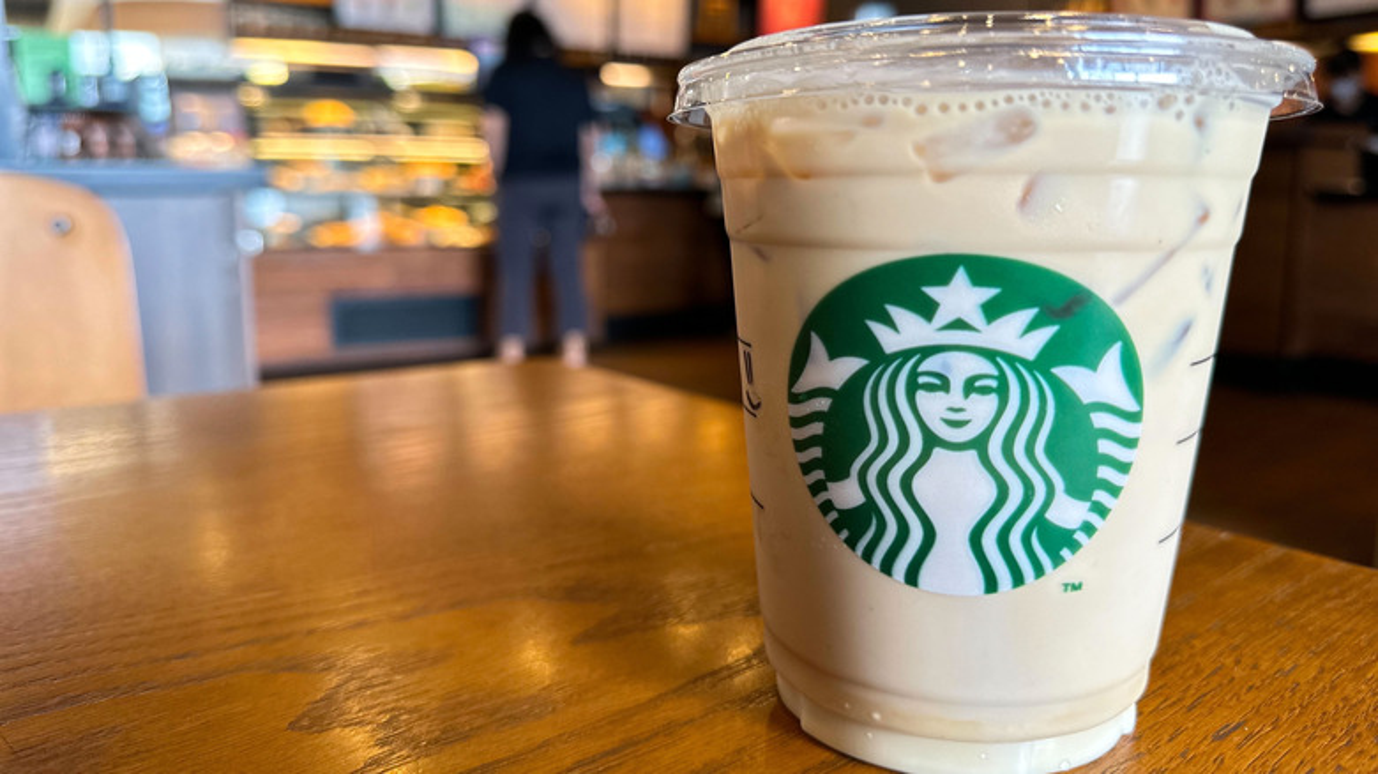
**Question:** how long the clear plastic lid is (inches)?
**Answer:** My estimate is 4.0 in.

